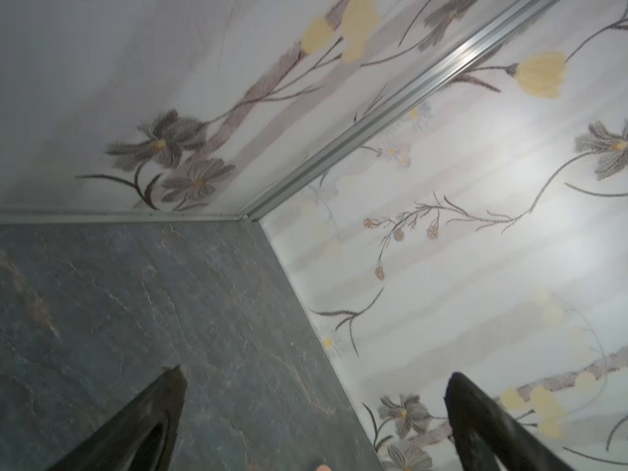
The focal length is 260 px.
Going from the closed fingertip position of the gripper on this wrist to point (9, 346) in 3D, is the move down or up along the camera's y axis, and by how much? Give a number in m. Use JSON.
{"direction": "down", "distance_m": 0.019}

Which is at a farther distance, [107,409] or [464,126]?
[464,126]

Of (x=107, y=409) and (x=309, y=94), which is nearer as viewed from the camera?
(x=107, y=409)

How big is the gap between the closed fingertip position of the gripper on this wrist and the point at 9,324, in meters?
0.226

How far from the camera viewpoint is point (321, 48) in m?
0.289

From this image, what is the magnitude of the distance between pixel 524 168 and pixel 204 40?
0.522m

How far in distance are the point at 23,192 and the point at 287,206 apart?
1.339ft

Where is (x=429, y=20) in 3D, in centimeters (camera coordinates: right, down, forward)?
(15.0, -26.2, 33.8)

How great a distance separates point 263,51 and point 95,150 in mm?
182

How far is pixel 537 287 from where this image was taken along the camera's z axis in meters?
0.470

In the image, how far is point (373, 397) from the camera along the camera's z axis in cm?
56.2

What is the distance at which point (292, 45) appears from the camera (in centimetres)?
26.4

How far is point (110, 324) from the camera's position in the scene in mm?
232

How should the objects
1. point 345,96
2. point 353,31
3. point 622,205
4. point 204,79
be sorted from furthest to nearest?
1. point 622,205
2. point 345,96
3. point 353,31
4. point 204,79

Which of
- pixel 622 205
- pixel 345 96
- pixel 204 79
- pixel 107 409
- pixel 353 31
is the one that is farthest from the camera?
pixel 622 205

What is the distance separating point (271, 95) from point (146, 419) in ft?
1.035

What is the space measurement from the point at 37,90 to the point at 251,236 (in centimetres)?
35.0

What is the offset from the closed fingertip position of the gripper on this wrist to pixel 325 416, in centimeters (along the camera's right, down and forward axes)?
(1.9, 22.7, 33.9)

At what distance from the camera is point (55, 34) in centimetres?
16.0

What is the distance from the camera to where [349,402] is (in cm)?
52.5

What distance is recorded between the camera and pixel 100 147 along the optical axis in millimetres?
247

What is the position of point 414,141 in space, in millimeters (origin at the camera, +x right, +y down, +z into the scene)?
(194, -169, 505)

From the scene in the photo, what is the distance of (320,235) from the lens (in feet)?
1.890

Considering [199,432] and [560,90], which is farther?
[560,90]

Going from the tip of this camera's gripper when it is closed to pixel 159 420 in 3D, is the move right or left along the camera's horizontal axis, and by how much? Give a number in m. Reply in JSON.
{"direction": "left", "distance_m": 0.047}

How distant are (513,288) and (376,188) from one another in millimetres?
302

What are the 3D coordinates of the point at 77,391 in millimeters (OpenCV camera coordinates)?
(-174, 107, 194)
